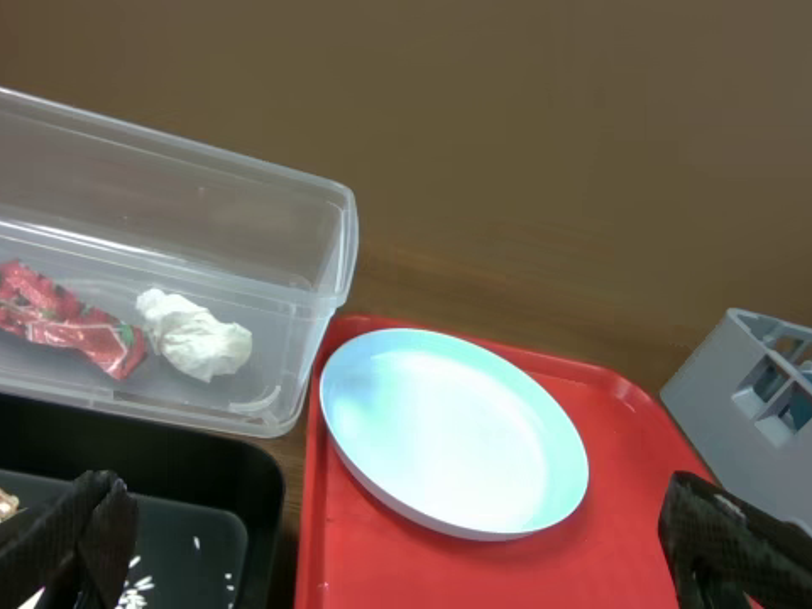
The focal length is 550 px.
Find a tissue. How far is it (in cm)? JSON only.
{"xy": [195, 334], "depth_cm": 29.7}
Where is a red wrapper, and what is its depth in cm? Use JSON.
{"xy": [34, 310], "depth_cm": 29.2}
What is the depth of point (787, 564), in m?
0.07
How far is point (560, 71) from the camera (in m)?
0.53
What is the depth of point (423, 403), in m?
0.39
